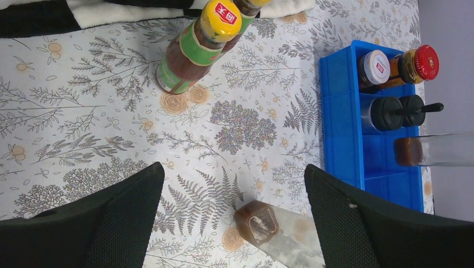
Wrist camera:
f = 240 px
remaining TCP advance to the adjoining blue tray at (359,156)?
16.0 centimeters along the approach axis.
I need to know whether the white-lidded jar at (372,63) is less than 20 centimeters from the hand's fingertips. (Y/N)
N.
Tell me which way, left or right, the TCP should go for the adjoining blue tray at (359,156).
I'd say right.
